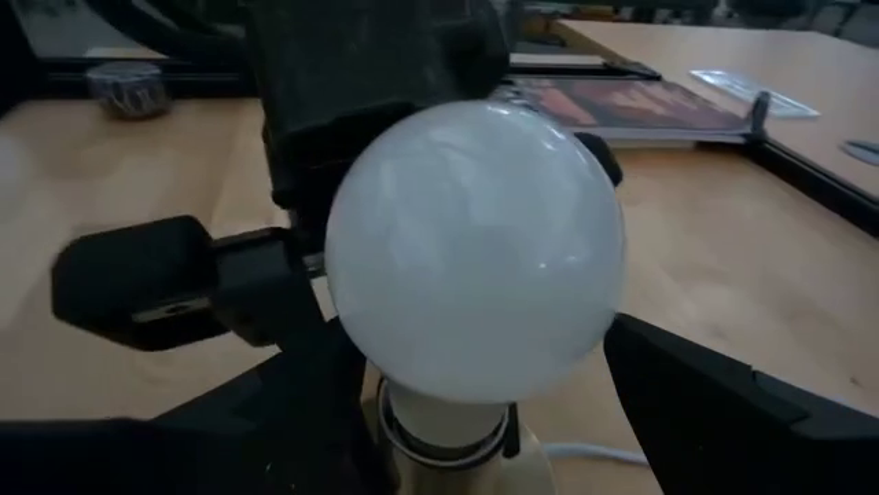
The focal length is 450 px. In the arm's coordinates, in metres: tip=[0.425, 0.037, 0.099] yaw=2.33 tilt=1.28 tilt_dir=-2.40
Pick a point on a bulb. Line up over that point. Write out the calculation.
Bulb: pixel (474, 226)
Spot straight below the gripper: (484, 326)
Gap right in the picture ≈ -0.007 m
Gap up in the picture ≈ -0.015 m, ignoring height (the point only appears above the landing spot because of the viewpoint)
Picture right, in the arm's axes = (cos(yaw), sin(yaw)) = (cos(2.33), sin(2.33)) = (-0.688, 0.725)
Picture up, in the arm's axes = (-sin(yaw), cos(yaw)) = (-0.725, -0.688)
Move = gap right · picture right + gap up · picture up = -0.007 · (-0.688, 0.725) + (-0.015) · (-0.725, -0.688) = (0.016, 0.005) m
Goal = tip + move = (0.425, 0.037) + (0.016, 0.005) = (0.441, 0.042) m
Distance to move = √(0.016² + 0.005²) = 0.017 m
Already lined up (within 0.02 m)? 0.017 < 0.02, so yes
